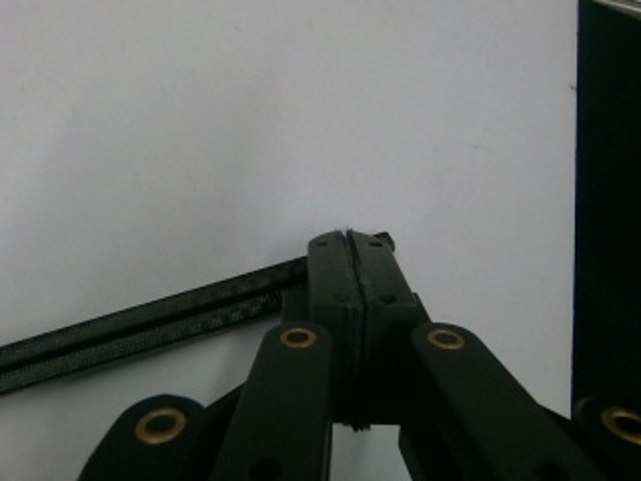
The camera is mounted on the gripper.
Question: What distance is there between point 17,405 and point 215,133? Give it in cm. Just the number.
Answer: 8.9

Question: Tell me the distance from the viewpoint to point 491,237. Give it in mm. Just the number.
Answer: 131

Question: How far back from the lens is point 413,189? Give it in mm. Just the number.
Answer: 133

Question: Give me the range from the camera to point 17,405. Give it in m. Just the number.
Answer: 0.101

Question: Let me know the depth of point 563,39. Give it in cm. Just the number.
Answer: 16.2

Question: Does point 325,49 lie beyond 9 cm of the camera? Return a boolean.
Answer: True

